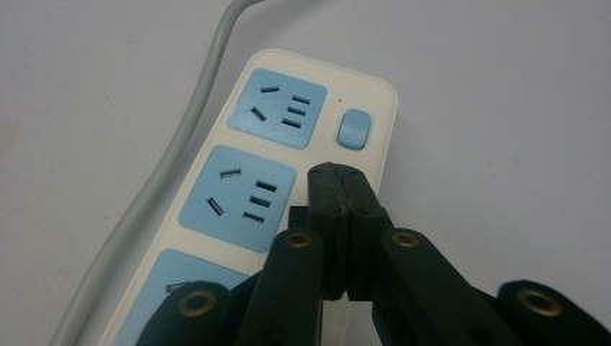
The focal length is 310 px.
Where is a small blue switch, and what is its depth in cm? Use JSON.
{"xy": [353, 133], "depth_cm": 12.6}
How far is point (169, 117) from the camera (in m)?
0.160
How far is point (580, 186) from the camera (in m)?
0.157
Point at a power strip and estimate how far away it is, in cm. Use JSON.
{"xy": [309, 111], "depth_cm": 13.1}
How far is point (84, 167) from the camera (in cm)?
14.6
